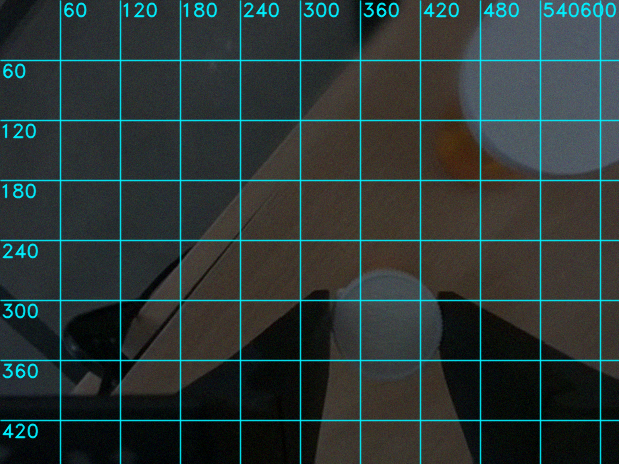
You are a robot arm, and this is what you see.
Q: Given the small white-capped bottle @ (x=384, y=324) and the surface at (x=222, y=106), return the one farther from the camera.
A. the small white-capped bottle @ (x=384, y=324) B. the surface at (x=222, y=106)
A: B. the surface at (x=222, y=106)
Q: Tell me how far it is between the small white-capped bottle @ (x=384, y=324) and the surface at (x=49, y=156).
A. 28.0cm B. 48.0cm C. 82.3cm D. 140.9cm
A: D. 140.9cm
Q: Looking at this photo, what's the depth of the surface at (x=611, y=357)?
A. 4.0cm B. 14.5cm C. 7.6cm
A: B. 14.5cm
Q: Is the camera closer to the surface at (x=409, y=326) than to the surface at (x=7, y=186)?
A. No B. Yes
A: B. Yes
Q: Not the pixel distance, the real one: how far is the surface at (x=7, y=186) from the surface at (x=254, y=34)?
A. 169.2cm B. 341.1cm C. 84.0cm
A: C. 84.0cm
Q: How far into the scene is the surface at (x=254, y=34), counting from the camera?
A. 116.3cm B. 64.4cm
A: A. 116.3cm
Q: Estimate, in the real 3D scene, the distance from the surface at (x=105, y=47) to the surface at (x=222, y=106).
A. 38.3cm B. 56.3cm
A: A. 38.3cm
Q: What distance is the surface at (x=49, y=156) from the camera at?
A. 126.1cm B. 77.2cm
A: A. 126.1cm
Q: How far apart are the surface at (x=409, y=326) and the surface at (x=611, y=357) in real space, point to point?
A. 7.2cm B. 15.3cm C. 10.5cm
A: C. 10.5cm
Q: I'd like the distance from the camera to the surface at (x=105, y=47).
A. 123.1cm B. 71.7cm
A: A. 123.1cm
